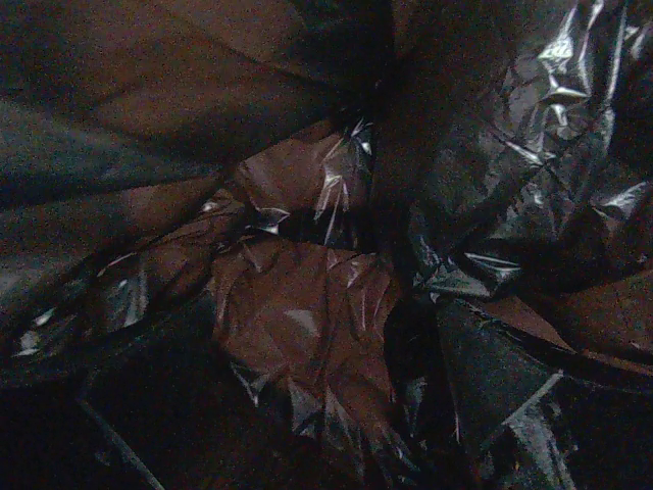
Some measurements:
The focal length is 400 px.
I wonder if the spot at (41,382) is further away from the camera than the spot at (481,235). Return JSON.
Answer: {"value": false}
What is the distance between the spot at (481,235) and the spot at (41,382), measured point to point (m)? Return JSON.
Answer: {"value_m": 0.111}
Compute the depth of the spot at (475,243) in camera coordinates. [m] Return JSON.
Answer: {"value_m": 0.122}
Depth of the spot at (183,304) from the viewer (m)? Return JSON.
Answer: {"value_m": 0.124}
